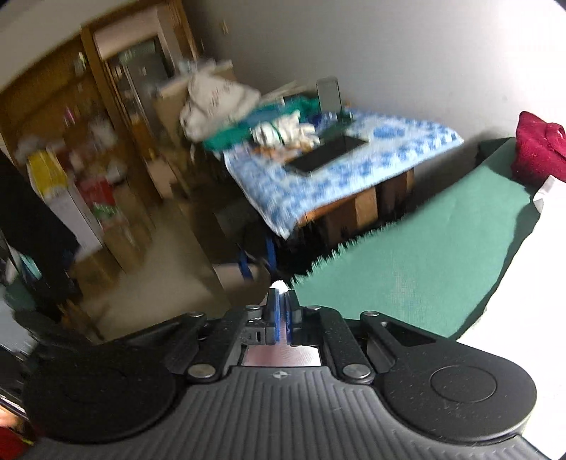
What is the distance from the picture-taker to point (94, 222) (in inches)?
53.67

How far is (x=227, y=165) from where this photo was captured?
0.59 meters

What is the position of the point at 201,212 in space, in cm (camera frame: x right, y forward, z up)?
(-36.5, 115.9, 8.6)

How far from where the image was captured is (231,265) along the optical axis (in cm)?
97.1

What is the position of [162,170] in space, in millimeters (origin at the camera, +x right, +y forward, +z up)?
(-1210, 2442, 624)

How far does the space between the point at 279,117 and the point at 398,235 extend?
21.40 inches

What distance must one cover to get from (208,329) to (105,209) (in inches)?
75.21

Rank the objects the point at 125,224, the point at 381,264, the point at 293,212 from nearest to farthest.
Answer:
the point at 381,264
the point at 293,212
the point at 125,224

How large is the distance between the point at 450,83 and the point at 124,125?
2489mm

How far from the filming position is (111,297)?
1411mm

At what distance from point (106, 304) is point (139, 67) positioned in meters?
2.68

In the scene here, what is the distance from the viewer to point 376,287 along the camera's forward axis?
227mm

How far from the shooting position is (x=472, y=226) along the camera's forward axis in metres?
0.24

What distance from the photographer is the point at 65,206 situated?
3.693 feet

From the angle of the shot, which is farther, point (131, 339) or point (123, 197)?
point (123, 197)

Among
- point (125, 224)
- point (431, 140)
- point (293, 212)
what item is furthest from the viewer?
point (125, 224)

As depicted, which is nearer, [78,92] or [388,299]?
[388,299]

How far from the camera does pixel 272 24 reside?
0.88 meters

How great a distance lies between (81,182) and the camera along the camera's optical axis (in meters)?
1.56

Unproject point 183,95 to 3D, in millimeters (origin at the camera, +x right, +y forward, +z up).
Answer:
(-395, 906, 544)

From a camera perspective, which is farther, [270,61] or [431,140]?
[270,61]

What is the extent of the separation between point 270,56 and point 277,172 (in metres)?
0.89

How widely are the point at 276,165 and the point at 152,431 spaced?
51.0 cm
